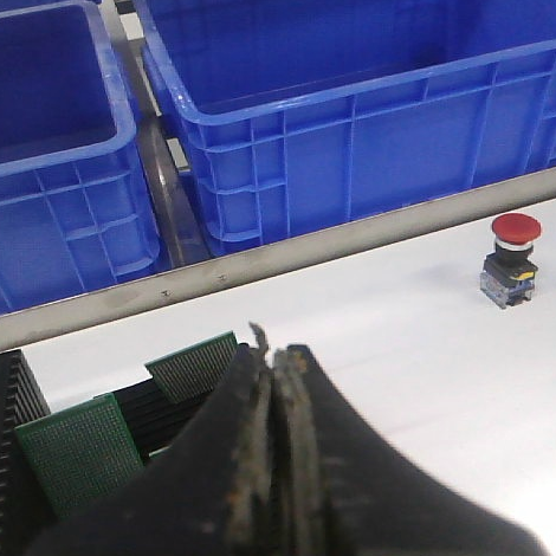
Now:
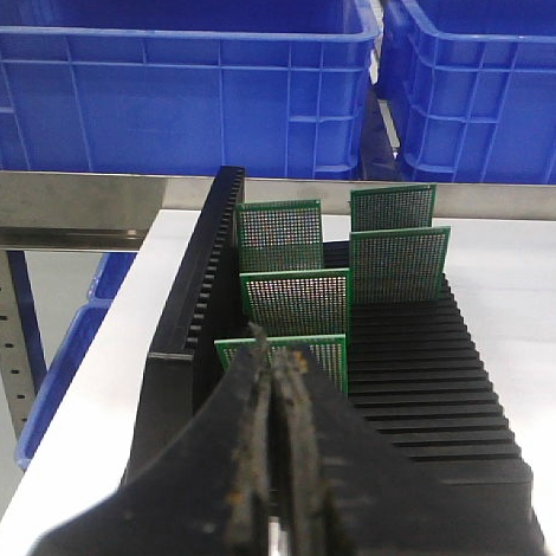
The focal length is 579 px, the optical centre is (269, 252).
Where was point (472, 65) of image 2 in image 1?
[244, 139]
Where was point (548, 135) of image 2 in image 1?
[338, 178]
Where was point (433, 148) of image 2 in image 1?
[232, 218]
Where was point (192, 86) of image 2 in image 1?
out of view
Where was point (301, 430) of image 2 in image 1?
on the gripper
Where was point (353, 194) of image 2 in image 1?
[147, 364]
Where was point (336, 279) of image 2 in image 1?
hidden
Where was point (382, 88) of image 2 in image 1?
[170, 126]
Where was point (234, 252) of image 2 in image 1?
[28, 485]
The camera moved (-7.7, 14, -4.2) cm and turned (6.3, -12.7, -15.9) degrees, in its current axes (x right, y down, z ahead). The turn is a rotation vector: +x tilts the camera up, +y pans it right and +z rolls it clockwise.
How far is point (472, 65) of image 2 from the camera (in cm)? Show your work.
Same point in image 1: (244, 139)
Lens distortion: small
Without the rotation = (244, 139) rotated by (-6.3, 12.7, 15.9) degrees = (395, 217)
Disparity in y = 217 - 65 = 152 px
Pixels from centre = 217 - 252 = -35 px
Depth = (focal length * move down - pixels from centre * move ahead) / disparity = (579 * 14 - (-35) * (-4.2)) / 152 = (8106 - 147) / 152 = 7959 / 152 = 52.4 cm
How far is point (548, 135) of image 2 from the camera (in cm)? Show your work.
Same point in image 1: (338, 178)
Lens distortion: small
Without the rotation = (338, 178) rotated by (-6.3, 12.7, 15.9) degrees = (482, 280)
Disparity in y = 280 - 135 = 145 px
Pixels from centre = 280 - 252 = 28 px
Depth = (focal length * move down - pixels from centre * move ahead) / disparity = (579 * 14 - 28 * (-4.2)) / 145 = (8106 - (-117.6)) / 145 = 8223.6 / 145 = 56.7 cm
